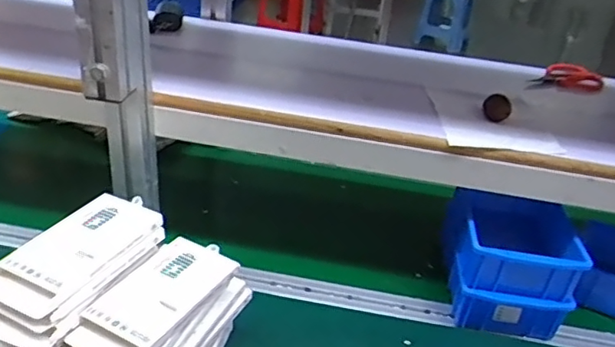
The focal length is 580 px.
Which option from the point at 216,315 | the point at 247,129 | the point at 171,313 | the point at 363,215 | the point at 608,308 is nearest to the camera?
the point at 171,313

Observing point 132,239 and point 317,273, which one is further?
point 317,273

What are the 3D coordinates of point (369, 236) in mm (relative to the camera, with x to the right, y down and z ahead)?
(100, 101, 925)

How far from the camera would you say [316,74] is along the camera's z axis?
0.775 metres

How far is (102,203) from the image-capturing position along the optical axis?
59.1 cm

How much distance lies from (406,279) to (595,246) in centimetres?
27.9

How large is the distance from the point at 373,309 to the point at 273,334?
13.5 cm

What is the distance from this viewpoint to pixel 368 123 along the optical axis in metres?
0.649

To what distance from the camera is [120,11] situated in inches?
21.54

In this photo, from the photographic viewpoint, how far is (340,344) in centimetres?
65.3

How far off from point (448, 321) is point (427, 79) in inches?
12.35

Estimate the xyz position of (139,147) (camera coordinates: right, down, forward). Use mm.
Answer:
(-189, -30, 653)

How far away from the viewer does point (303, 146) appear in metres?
0.661

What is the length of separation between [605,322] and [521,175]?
25.4 centimetres

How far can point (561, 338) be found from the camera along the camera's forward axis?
698 mm

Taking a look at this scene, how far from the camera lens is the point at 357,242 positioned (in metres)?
0.946

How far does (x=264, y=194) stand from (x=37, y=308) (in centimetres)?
49.7

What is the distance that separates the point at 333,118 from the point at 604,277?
39.4 cm

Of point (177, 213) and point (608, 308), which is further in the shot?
point (177, 213)

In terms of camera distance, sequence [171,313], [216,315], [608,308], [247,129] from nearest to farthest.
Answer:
[171,313]
[216,315]
[247,129]
[608,308]

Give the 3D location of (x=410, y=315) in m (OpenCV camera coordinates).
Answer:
(0.127, 0.175, 0.717)

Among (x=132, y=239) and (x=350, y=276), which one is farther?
(x=350, y=276)

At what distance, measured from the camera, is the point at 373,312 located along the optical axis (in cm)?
71.0
